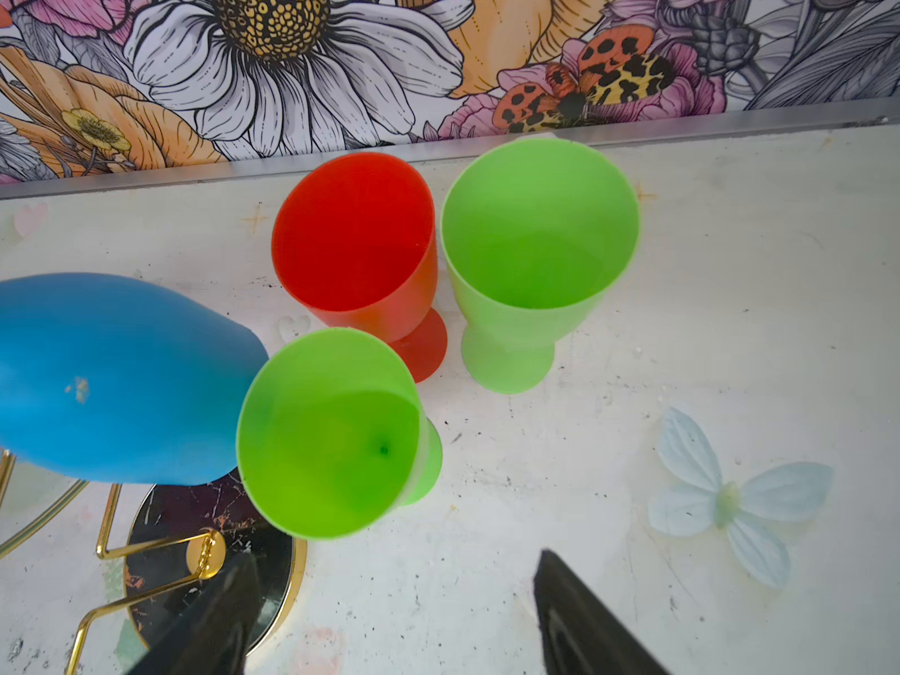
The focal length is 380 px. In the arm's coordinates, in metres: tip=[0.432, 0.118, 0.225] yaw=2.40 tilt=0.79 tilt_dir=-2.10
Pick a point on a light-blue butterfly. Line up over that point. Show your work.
Light-blue butterfly: at (786, 493)
Spot straight below the gripper: (450, 512)
Offset right in the image ≈ 0.228 m
Offset up in the image ≈ 0.013 m
Image right, in the arm's axes = (cos(yaw), sin(yaw)) = (cos(2.40), sin(2.40)) = (-0.737, 0.675)
Image up, in the arm's axes = (-sin(yaw), cos(yaw)) = (-0.675, -0.737)
Move = offset right * image right + offset up * image up = 0.228 * (-0.737, 0.675) + 0.013 * (-0.675, -0.737) = (-0.177, 0.144) m
New position = tip + move = (0.432, 0.118) + (-0.177, 0.144) = (0.255, 0.262) m
Distance to move = sqrt((-0.177)^2 + 0.144^2) = 0.228 m
Lined up before moving (within 0.02 m)? 0.228 >= 0.02, so no
